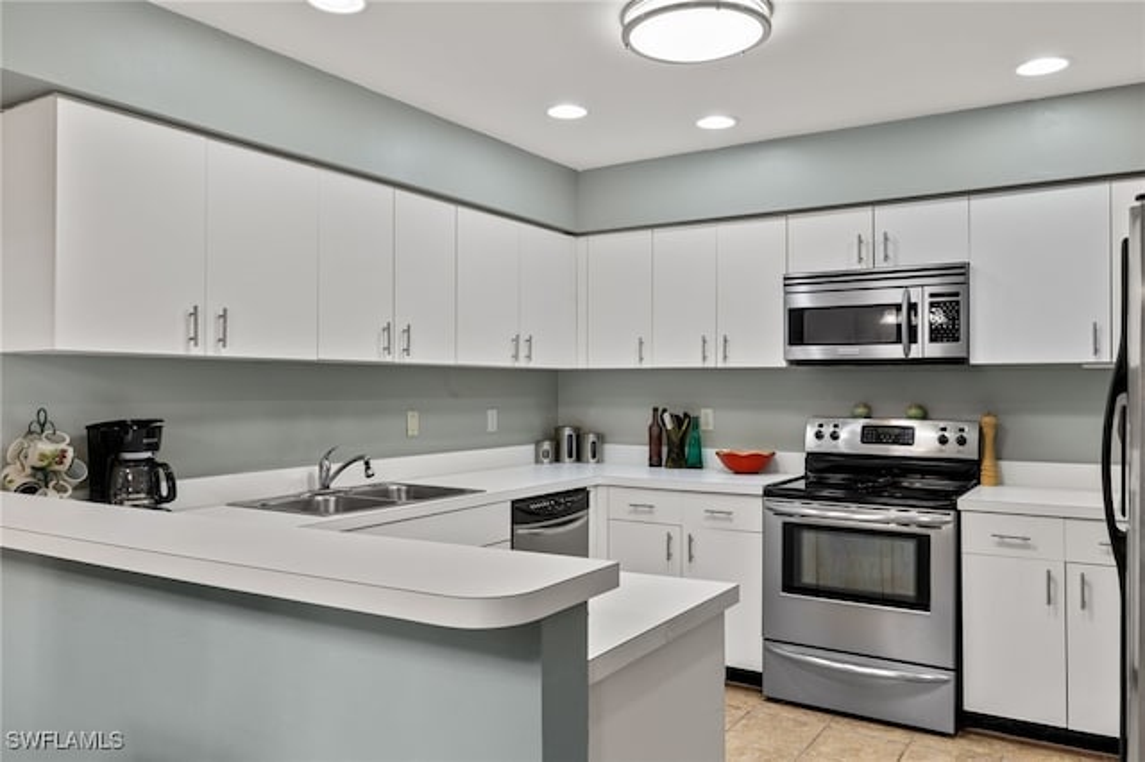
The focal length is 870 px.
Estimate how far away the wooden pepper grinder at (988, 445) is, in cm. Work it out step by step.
Edge pixels: (988, 413), (990, 486)
True size ≈ 31.0 cm
Size in pixels = sqrt((990 - 988)^2 + (486 - 413)^2) = 73 px
Distance = focal length * true size / size in pixels = 870 * 31.0 / 73 = 369.5 cm
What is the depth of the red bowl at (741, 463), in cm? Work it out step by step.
Edge pixels: (715, 453), (775, 455)
True size ≈ 28.6 cm
Size in pixels = sqrt((775 - 715)^2 + (455 - 453)^2) = 60 px
Distance = focal length * true size / size in pixels = 870 * 28.6 / 60 = 414.7 cm
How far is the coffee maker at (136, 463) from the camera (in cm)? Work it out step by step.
Edge pixels: (88, 476), (175, 477)
True size ≈ 26.5 cm
Size in pixels = sqrt((175 - 88)^2 + (477 - 476)^2) = 87 px
Distance = focal length * true size / size in pixels = 870 * 26.5 / 87 = 265.0 cm
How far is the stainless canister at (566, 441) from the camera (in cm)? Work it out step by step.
Edge pixels: (567, 425), (567, 462)
True size ≈ 20.4 cm
Size in pixels = 462 - 425 = 37 px
Distance = focal length * true size / size in pixels = 870 * 20.4 / 37 = 479.7 cm
